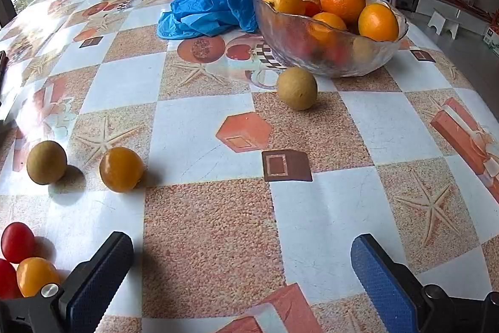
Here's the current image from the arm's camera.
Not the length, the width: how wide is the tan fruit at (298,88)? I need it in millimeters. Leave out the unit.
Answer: 24
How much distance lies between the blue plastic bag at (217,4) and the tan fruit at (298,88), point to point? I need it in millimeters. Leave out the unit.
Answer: 126
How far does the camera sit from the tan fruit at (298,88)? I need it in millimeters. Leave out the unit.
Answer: 148
